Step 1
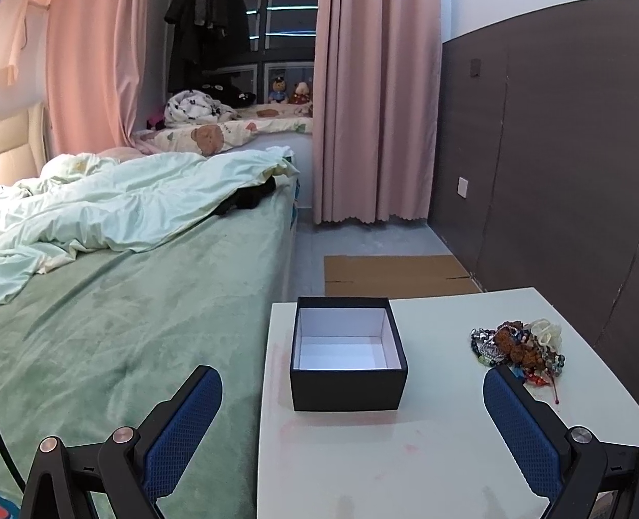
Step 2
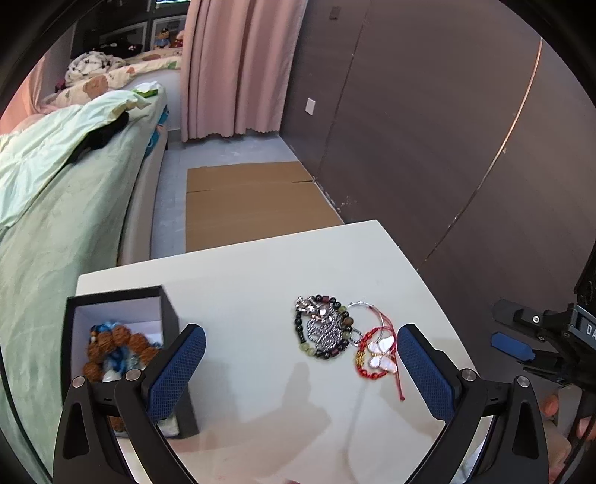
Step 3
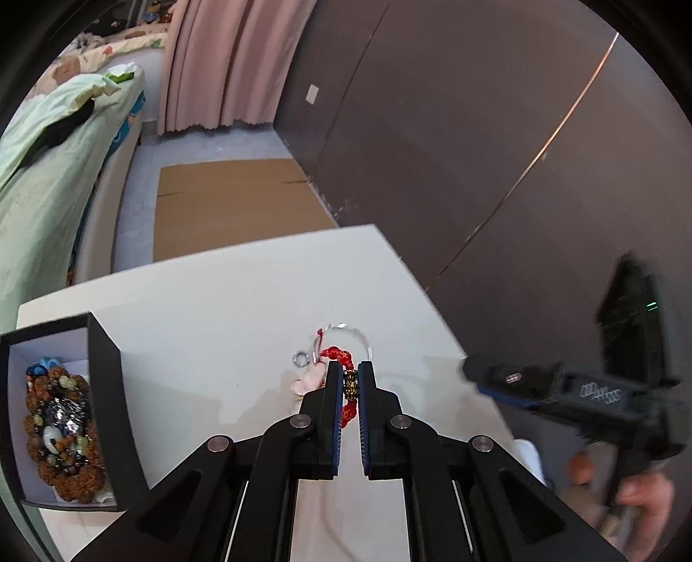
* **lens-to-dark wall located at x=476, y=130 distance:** 477 mm
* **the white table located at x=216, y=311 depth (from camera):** 201 mm
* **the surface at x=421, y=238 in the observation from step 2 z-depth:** 657 mm
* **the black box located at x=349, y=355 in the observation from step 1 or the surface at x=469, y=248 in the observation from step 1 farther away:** the surface at x=469, y=248 in the observation from step 1
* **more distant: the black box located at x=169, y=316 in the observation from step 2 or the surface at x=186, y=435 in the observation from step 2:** the black box located at x=169, y=316 in the observation from step 2
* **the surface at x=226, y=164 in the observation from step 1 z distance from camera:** 879 mm
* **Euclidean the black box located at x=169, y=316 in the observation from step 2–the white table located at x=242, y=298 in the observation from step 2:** 85 mm
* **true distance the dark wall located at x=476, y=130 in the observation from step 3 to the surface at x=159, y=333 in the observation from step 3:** 690 mm
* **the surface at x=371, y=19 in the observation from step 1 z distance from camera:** 1297 mm
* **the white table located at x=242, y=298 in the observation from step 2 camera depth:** 231 mm
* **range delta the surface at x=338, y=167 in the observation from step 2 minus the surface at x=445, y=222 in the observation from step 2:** 442 mm
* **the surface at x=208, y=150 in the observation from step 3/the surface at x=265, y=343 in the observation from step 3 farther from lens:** the surface at x=208, y=150 in the observation from step 3
